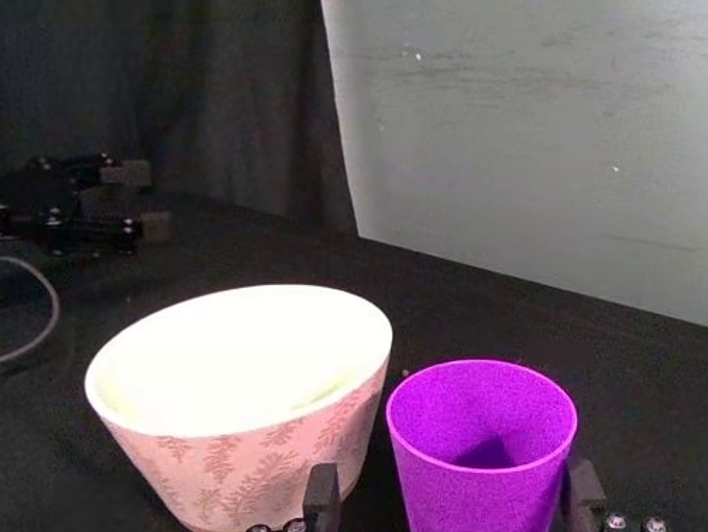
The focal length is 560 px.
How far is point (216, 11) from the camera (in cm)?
84.1
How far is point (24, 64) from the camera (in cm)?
71.3
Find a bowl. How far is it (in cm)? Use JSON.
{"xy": [232, 401], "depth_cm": 30.9}
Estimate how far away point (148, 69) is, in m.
0.81
